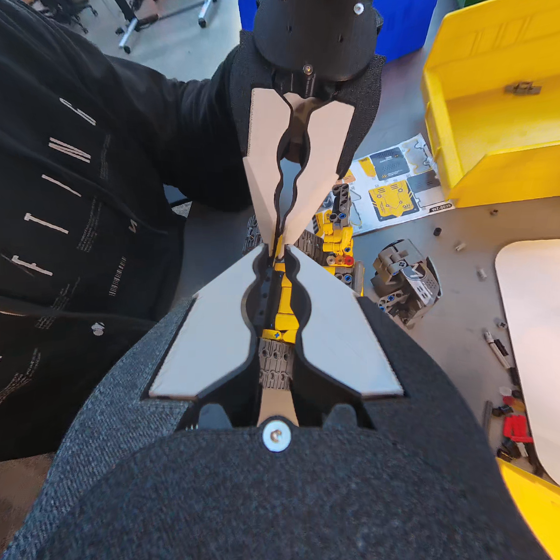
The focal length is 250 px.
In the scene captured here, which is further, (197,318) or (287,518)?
(197,318)

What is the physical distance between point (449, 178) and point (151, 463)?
33.9 cm

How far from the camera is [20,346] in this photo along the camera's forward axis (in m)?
0.231

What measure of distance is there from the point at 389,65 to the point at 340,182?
0.247m

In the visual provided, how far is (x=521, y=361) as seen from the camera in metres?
0.242

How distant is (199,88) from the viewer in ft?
1.041

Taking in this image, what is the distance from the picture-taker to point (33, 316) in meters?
0.230

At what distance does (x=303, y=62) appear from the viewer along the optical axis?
0.467 feet

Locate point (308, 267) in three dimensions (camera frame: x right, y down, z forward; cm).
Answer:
(1.3, -0.6, 11.2)

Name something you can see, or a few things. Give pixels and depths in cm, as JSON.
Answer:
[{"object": "desk", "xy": [462, 296], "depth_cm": 27.6}]

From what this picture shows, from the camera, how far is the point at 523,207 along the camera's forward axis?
11.23 inches

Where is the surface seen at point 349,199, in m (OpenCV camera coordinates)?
(0.064, -0.075, 0.231)

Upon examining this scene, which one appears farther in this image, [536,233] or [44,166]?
[536,233]

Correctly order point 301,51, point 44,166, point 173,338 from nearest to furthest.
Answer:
1. point 173,338
2. point 301,51
3. point 44,166

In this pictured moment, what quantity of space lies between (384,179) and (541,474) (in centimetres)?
33.9

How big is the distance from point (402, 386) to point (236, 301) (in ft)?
0.190

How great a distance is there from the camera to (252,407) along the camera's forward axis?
0.902 ft

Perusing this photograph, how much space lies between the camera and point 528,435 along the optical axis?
227mm
